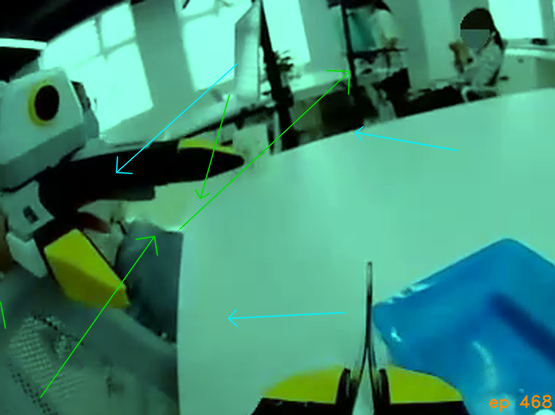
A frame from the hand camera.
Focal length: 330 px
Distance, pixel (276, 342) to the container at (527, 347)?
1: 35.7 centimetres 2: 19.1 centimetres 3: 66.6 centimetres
2
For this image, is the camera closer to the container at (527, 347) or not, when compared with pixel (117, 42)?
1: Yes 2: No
1
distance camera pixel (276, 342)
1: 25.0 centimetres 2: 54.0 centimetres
1
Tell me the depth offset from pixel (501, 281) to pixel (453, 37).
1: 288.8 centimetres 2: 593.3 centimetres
1
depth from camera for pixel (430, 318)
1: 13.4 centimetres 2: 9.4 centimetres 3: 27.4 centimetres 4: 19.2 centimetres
4
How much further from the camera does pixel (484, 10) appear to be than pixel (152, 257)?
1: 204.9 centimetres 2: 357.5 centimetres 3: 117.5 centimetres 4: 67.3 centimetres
4
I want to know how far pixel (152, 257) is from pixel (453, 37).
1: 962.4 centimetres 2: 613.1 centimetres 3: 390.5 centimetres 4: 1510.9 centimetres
3
